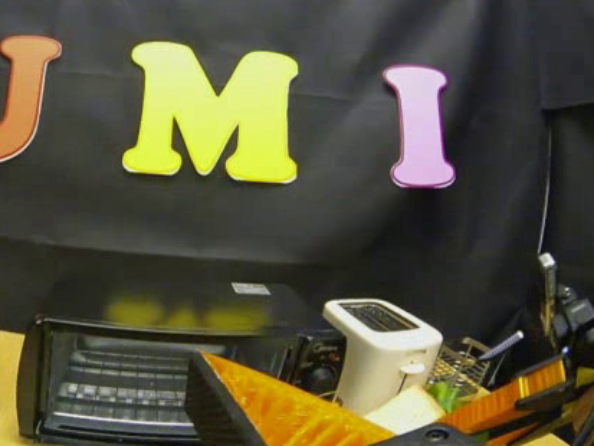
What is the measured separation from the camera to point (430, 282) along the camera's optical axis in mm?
988

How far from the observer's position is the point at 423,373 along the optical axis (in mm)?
545

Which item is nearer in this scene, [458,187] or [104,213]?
[104,213]

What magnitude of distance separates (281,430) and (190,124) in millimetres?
787

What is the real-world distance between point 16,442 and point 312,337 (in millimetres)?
345

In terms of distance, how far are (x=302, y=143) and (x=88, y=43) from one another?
47.4 cm

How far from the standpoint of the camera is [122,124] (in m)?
0.771

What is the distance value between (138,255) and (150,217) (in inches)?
3.19

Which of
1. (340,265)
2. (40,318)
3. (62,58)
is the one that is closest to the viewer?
(40,318)

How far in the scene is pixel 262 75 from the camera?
33.93 inches

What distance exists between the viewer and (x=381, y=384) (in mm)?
538

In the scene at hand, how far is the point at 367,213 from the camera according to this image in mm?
925

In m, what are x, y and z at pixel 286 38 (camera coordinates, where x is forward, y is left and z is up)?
(0.878, -0.003, 0.417)

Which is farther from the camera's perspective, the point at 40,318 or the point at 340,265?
the point at 340,265

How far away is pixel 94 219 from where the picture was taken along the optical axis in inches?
30.09

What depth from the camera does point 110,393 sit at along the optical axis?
0.497m

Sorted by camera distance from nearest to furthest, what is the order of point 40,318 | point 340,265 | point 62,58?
point 40,318, point 62,58, point 340,265

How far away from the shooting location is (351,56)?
92.3cm

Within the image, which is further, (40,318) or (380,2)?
(380,2)

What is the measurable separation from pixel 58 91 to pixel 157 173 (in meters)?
0.258

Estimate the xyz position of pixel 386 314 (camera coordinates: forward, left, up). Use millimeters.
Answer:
(657, -138, -148)

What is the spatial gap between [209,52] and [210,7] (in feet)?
0.369

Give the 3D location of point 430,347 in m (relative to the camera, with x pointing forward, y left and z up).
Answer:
(0.552, -0.183, -0.174)
